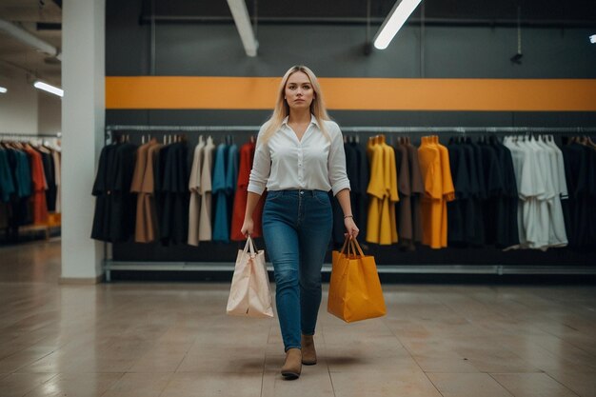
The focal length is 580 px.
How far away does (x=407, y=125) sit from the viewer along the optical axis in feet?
22.3

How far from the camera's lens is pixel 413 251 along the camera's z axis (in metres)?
6.79

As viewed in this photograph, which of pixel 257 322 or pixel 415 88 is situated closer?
pixel 257 322

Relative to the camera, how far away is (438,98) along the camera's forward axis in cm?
676

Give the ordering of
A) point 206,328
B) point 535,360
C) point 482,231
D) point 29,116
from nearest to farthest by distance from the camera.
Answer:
point 535,360 < point 206,328 < point 482,231 < point 29,116

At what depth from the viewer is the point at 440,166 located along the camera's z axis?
240 inches

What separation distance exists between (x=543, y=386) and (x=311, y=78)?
195 cm

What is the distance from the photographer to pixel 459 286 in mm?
6535

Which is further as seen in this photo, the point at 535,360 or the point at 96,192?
the point at 96,192

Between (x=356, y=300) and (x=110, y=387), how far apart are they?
4.29 ft

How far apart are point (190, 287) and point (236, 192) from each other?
115 cm

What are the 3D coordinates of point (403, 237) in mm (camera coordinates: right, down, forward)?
(1100, 408, 6094)

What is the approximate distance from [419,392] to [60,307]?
11.4 feet

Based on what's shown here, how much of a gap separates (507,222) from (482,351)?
2830 mm

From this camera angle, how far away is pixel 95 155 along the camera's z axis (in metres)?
6.43

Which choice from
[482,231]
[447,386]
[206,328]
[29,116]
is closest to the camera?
[447,386]

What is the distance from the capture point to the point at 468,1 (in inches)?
271

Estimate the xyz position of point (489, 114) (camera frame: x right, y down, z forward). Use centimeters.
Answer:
(224, -98, 680)

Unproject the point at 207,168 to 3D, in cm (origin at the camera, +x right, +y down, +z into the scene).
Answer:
(-97, -32, 619)

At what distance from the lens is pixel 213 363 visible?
328cm

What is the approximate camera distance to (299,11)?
22.5 ft

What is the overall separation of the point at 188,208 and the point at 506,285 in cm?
367
